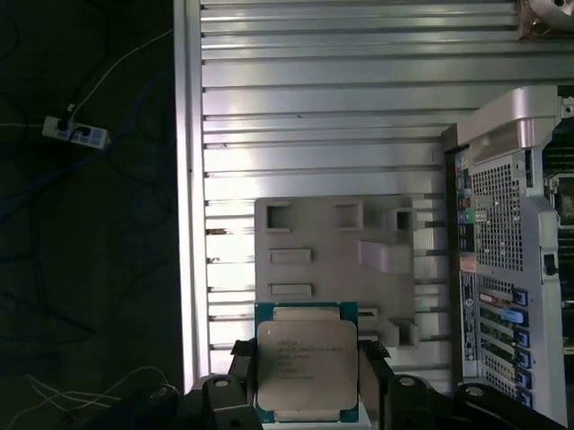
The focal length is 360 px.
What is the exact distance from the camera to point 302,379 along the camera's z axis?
0.14 m

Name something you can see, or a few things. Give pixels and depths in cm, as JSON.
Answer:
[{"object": "power strip", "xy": [75, 133], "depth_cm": 128.2}, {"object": "ribbed aluminium table", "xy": [314, 90], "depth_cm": 49.7}, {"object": "grey fixture plate", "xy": [331, 260], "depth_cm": 48.4}]

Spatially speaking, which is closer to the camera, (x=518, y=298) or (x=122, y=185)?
(x=518, y=298)

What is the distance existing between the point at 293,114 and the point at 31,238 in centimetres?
123.7

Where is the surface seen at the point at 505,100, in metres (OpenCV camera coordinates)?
(0.215, -0.117, 0.345)

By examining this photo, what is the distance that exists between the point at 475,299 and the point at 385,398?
0.40 metres

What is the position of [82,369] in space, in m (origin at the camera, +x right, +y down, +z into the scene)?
(-0.753, 0.553, 1.290)

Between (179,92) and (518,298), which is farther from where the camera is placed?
(179,92)

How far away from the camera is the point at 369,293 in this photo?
1.590 ft

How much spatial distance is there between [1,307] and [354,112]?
4.763 ft

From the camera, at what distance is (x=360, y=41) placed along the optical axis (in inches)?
19.68

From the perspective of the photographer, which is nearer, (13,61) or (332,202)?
(332,202)

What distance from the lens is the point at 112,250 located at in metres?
1.29

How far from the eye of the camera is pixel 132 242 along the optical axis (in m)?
1.29

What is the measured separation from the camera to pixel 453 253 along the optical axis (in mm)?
475

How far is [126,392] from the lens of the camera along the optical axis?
1.29 metres

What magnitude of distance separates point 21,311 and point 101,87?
0.88 m

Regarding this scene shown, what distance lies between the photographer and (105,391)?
4.238ft
